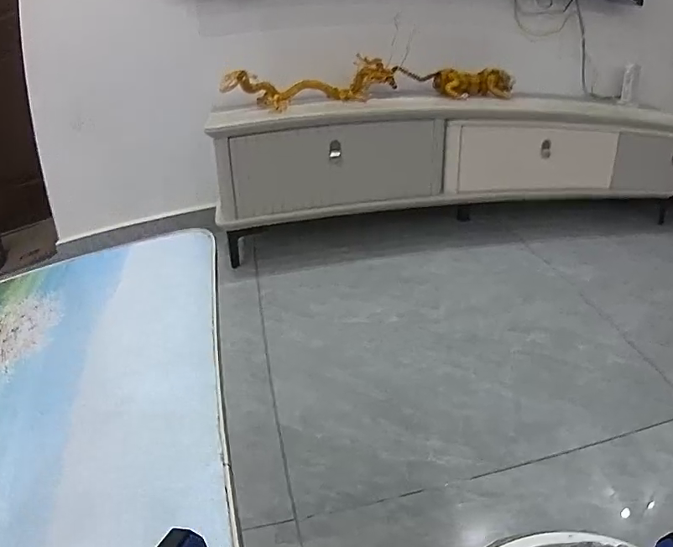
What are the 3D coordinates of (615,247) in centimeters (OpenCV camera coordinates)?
(87.6, -11.6, 148.6)

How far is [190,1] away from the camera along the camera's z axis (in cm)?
136.7

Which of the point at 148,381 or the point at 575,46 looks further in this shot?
the point at 575,46

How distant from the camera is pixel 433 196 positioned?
1486 millimetres

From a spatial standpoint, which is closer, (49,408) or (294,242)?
(49,408)

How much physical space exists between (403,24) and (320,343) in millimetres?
1049

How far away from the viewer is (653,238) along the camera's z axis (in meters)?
1.56

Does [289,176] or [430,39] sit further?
[430,39]

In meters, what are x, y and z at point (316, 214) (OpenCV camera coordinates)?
(-0.058, -0.167, 1.456)

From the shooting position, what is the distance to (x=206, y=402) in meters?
0.28

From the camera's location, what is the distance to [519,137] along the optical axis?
143.8 cm

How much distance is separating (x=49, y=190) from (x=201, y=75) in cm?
62.7

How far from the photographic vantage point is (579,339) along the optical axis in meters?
1.06

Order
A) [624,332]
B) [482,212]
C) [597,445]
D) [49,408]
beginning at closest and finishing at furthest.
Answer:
[49,408] < [597,445] < [624,332] < [482,212]

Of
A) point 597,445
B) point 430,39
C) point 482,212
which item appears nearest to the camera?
point 597,445

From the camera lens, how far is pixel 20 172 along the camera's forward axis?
2002 millimetres

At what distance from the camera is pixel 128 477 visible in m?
0.23

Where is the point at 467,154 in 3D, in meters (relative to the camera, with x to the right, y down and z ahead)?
(0.363, -0.352, 1.441)

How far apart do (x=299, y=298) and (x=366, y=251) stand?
29.6cm

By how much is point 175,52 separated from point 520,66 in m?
1.11

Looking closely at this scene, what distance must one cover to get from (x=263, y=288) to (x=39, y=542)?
3.756 ft

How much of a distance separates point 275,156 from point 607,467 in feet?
3.50

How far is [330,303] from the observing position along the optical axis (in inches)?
48.94
